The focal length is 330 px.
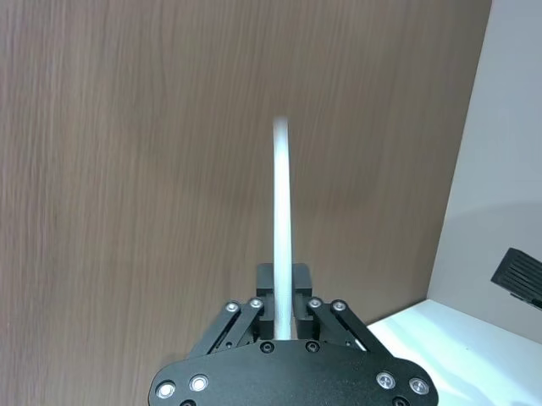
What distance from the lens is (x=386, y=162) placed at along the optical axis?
1.666 feet

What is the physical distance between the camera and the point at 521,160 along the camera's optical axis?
0.581 m

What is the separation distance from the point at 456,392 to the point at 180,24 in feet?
1.806

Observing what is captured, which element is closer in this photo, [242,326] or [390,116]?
[242,326]

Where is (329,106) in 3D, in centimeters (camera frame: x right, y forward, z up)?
(7.0, 39.3, 11.6)

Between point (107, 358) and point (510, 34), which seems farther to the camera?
point (510, 34)

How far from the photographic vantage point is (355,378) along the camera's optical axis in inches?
4.45

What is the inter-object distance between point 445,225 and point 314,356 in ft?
2.236

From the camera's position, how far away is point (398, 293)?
65.1cm

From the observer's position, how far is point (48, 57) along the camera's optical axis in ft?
0.678

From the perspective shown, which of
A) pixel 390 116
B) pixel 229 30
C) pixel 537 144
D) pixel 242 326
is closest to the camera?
pixel 242 326

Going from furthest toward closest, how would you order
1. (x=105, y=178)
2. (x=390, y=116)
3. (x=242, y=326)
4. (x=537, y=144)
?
(x=537, y=144) → (x=390, y=116) → (x=105, y=178) → (x=242, y=326)

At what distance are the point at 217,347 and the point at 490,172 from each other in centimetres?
66.4

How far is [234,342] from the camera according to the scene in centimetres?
14.3

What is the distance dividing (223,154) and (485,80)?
0.594 metres

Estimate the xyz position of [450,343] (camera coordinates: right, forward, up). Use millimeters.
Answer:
(324, 591, -250)

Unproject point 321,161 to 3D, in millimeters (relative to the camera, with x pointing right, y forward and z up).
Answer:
(62, 405, 53)

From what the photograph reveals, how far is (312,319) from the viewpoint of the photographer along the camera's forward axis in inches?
6.01

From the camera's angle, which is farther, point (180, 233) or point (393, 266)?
point (393, 266)

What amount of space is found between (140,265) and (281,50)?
0.241m

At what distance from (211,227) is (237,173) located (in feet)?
0.187

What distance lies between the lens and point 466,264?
66.8 centimetres

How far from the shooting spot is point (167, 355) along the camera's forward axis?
31.2 cm
